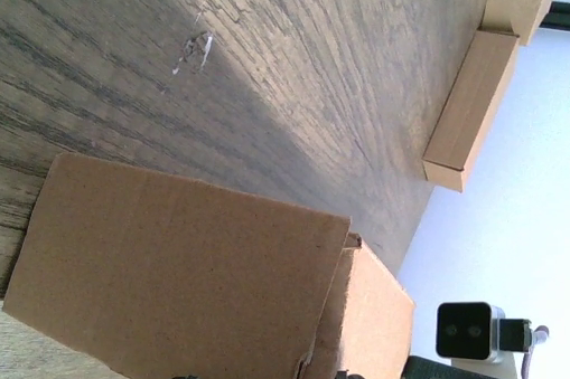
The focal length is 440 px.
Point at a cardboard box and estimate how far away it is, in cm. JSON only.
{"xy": [479, 86], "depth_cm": 54.0}
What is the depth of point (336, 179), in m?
0.327
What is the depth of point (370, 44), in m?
0.291
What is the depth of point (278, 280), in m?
0.094
